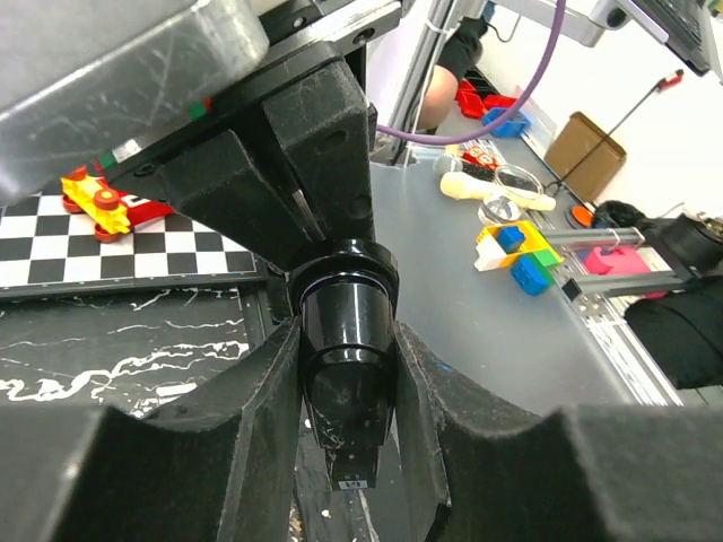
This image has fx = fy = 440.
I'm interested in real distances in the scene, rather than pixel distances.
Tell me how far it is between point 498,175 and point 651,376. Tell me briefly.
It's about 15.9 inches.
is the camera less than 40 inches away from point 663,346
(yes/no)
yes
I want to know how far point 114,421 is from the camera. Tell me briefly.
About 1.3 inches from the camera.
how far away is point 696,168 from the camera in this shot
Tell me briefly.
The camera is 76.0 inches from point 696,168.
